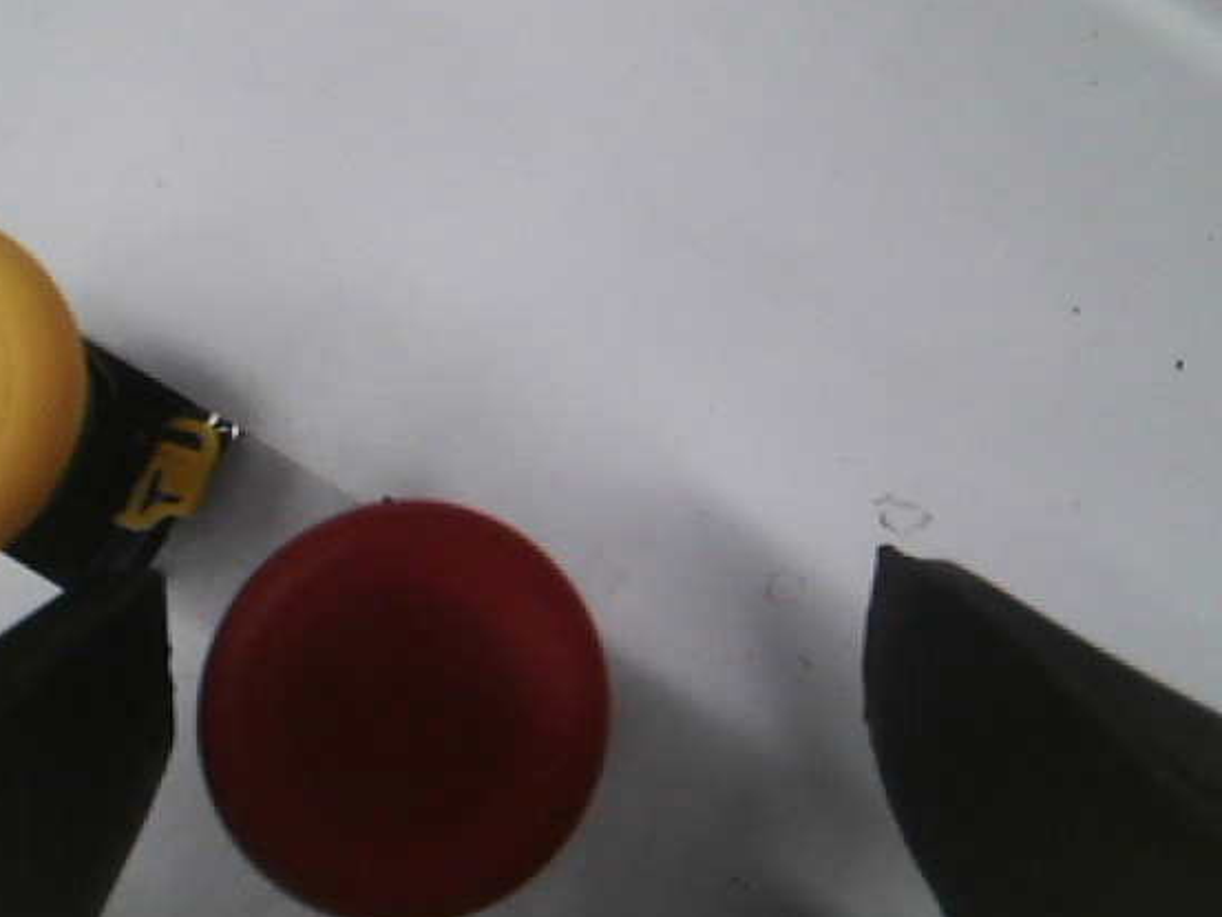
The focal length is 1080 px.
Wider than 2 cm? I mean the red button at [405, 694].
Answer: yes
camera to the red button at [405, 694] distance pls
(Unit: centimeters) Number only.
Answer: 10.0
